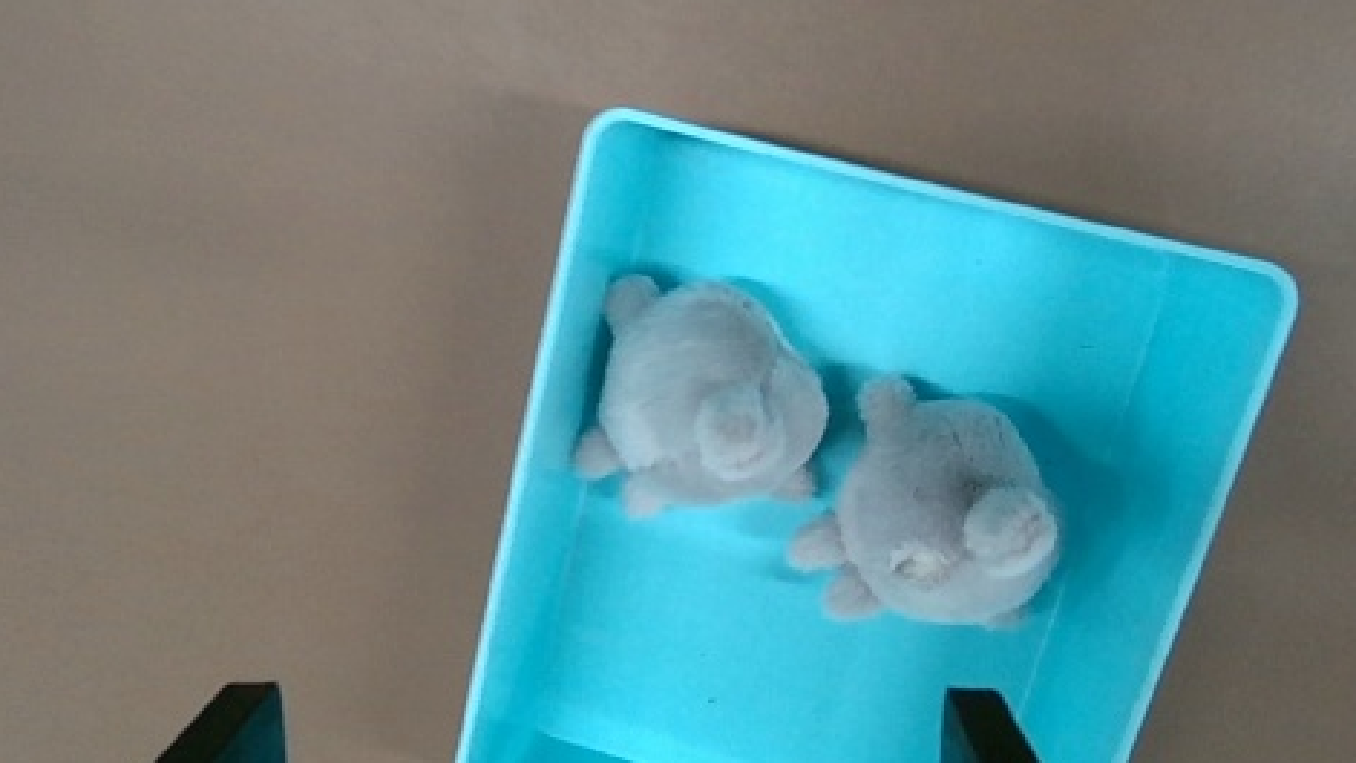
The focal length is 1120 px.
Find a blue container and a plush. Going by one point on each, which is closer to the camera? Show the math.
Blue container: pixel (695, 758), depth ≈ 53.7 cm
Plush: pixel (709, 407), depth ≈ 40.9 cm
Depths: 40.9 < 53.7
Answer: plush
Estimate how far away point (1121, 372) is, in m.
0.470
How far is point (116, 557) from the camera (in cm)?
55.6
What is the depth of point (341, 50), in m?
0.486
